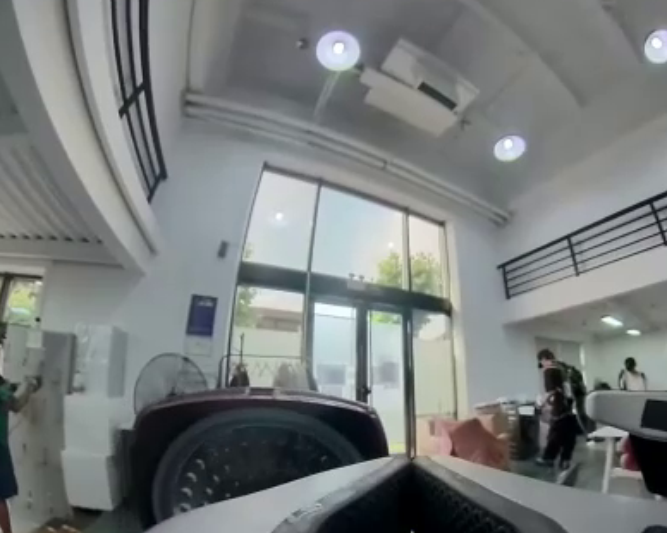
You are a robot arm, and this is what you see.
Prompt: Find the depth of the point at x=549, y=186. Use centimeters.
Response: 420.5 cm.

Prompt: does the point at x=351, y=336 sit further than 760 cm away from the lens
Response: No.

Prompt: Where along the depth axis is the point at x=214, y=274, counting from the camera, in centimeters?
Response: 319.7 cm.

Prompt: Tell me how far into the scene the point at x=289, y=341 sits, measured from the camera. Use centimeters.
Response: 338.3 cm.

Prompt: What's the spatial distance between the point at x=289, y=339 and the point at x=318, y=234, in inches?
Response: 65.5 in.

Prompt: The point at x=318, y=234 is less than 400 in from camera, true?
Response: Yes.

